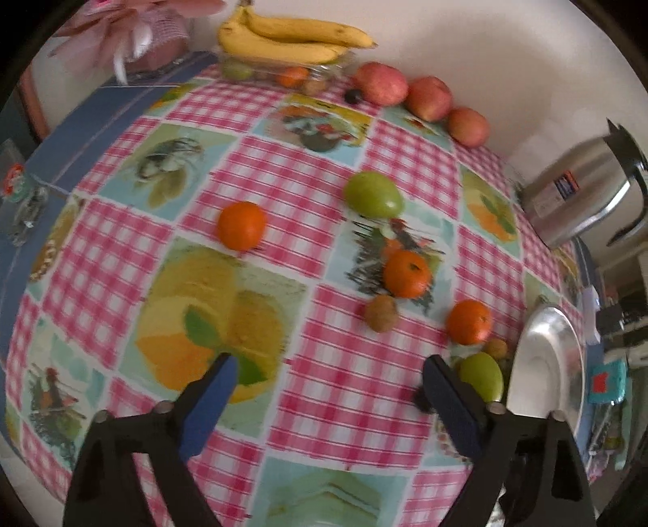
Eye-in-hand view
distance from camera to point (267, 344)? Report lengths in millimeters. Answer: 159 mm or so.
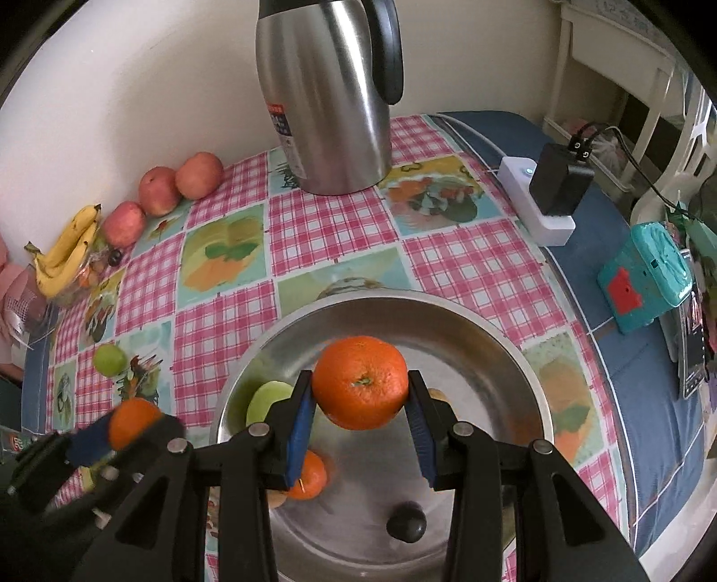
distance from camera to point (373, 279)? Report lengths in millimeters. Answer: 233 mm or so.
